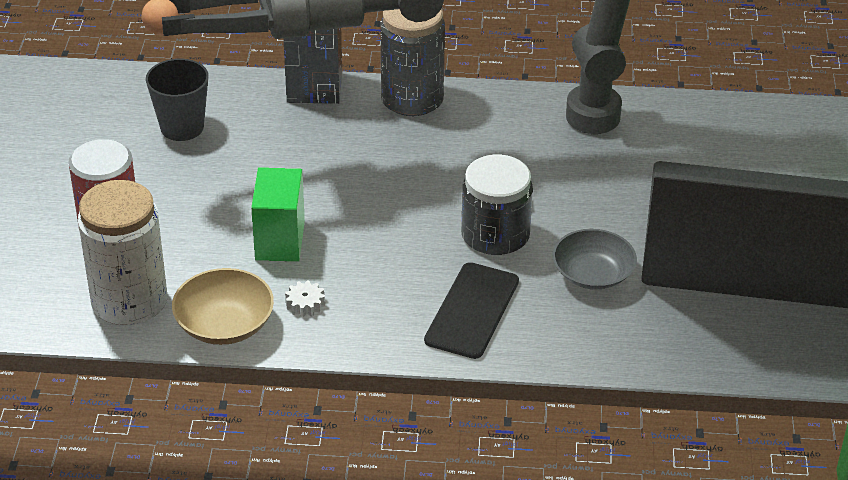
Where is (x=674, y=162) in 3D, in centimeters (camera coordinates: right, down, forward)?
(31.8, -9.8, 231.8)

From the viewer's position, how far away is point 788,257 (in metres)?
2.060

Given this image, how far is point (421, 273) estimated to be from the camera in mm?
2161

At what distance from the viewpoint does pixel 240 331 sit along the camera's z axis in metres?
2.081

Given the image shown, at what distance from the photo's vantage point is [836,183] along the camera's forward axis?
2.272 m

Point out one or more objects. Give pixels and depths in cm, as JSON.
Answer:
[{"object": "cup", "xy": [179, 97], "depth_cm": 228.0}, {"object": "jar", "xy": [412, 63], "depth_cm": 231.9}]

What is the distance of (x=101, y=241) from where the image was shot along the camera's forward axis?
2.001m

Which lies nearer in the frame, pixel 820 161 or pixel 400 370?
pixel 400 370

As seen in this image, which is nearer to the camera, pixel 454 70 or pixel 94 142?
pixel 94 142

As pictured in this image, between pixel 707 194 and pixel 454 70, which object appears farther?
pixel 454 70

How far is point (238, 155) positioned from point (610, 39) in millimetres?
491

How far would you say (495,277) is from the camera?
7.038 feet

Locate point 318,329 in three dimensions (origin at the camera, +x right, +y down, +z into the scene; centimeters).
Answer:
(-12.1, 10.2, 209.0)

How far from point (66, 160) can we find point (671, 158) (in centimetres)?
76.7

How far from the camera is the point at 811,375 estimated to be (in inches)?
80.44

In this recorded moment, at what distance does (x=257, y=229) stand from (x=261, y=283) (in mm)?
75

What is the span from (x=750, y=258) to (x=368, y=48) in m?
1.808

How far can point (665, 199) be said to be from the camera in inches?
79.07
